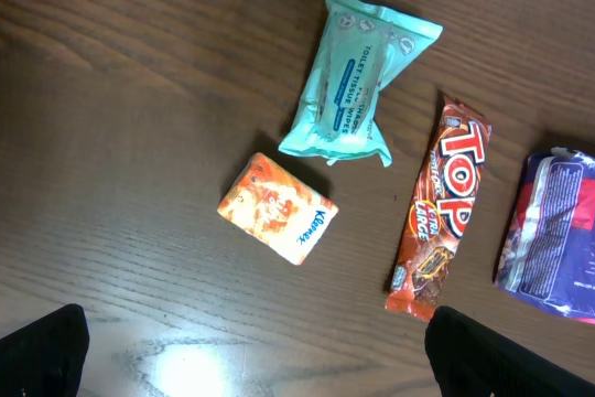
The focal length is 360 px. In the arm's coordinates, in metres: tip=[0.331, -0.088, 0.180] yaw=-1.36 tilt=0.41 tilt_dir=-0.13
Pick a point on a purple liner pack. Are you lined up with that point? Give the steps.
Purple liner pack: at (552, 258)
Where the gripper would land: (219, 225)
Offset right in the image ≈ 0.261 m
Offset up in the image ≈ -0.022 m
Image right, in the arm's axes = (cos(yaw), sin(yaw)) = (cos(-1.36), sin(-1.36)) = (0.209, -0.978)
Image up, in the arm's axes = (-sin(yaw), cos(yaw)) = (0.978, 0.209)
Move = offset right × image right + offset up × image up = 0.261 × (0.209, -0.978) + (-0.022) × (0.978, 0.209) = (0.033, -0.260) m
Goal = tip + move = (0.331, -0.088) + (0.033, -0.260) = (0.364, -0.348) m
Distance to move = √(0.033² + (-0.260)²) = 0.262 m
Lined up (within 0.02 m)? 0.262 ≥ 0.02, so no
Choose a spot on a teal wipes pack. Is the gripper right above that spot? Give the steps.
Teal wipes pack: at (376, 39)
Where the gripper would land: (219, 225)
Offset right in the image ≈ 0.103 m
Offset up in the image ≈ 0.134 m
Image right, in the arm's axes = (cos(yaw), sin(yaw)) = (cos(-1.36), sin(-1.36)) = (0.209, -0.978)
Image up, in the arm's axes = (-sin(yaw), cos(yaw)) = (0.978, 0.209)
Move = offset right × image right + offset up × image up = 0.103 × (0.209, -0.978) + 0.134 × (0.978, 0.209) = (0.153, -0.073) m
Goal = tip + move = (0.331, -0.088) + (0.153, -0.073) = (0.484, -0.161) m
Distance to move = √(0.153² + (-0.073)²) = 0.170 m
Lined up (within 0.02 m)? 0.170 ≥ 0.02, so no
